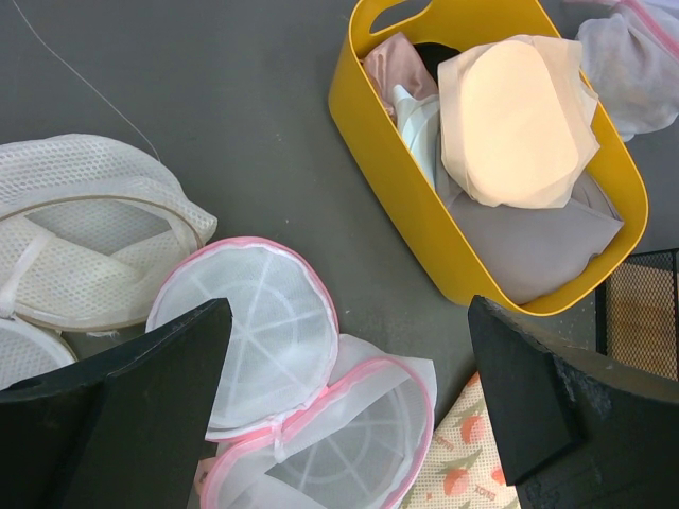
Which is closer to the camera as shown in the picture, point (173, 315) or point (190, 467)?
point (190, 467)

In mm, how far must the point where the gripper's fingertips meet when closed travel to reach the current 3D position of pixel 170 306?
222

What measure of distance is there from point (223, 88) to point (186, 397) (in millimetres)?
366

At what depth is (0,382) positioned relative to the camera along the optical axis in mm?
315

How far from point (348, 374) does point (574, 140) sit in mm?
295

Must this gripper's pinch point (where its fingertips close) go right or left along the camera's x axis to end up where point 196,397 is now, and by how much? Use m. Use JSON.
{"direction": "left", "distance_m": 0.043}

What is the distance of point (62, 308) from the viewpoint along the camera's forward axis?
0.320 meters

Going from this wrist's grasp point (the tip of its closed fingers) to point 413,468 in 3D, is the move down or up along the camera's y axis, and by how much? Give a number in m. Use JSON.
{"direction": "down", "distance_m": 0.114}

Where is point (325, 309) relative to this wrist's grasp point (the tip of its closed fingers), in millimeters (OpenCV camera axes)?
(-19, 29, 224)

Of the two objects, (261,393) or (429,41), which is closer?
(261,393)

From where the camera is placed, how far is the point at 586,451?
0.246ft

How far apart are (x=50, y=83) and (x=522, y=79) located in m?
0.409

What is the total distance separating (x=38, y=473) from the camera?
2.44 inches

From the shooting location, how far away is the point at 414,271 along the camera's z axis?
17.18 inches

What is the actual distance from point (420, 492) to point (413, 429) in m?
0.082

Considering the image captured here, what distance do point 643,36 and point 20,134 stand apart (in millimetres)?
644

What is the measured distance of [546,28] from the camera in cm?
38.9

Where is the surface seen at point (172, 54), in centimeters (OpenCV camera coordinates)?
(-16.7, -19.4, 39.6)

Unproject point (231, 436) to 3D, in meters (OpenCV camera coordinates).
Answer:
(-0.088, 0.142, 0.322)

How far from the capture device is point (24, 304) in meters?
0.314

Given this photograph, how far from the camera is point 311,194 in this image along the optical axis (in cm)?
41.6

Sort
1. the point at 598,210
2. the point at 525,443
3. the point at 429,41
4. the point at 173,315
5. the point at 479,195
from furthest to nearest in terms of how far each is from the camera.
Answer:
the point at 429,41 → the point at 598,210 → the point at 479,195 → the point at 173,315 → the point at 525,443

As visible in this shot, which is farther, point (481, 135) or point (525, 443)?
point (481, 135)

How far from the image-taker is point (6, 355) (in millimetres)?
313

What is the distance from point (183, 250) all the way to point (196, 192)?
0.229 ft

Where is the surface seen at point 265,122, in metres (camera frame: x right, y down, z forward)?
(-0.079, -0.133, 0.413)

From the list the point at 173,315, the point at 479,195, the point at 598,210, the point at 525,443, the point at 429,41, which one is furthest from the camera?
the point at 429,41
